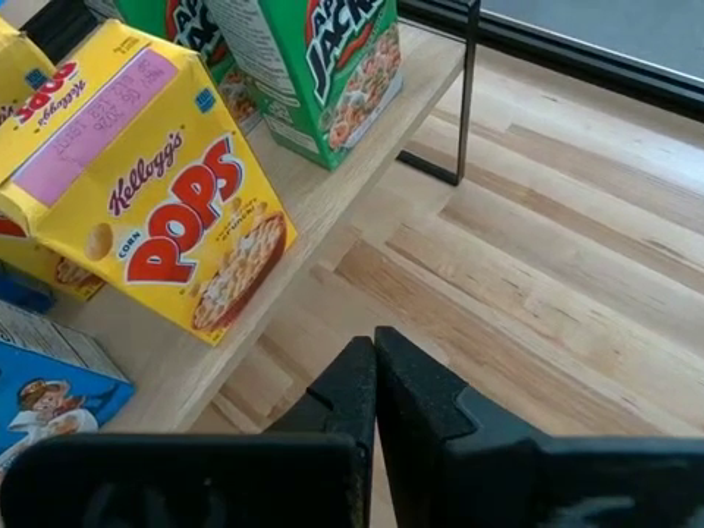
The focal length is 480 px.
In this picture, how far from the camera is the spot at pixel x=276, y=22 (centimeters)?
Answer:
17.5cm.
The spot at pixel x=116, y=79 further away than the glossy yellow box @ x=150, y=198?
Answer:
Nope.
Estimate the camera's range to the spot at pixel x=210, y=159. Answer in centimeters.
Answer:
16.7cm.
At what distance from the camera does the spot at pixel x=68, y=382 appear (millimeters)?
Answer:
187mm.
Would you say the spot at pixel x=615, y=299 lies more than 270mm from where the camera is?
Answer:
Yep.
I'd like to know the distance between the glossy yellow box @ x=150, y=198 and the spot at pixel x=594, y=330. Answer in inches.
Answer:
12.6in.
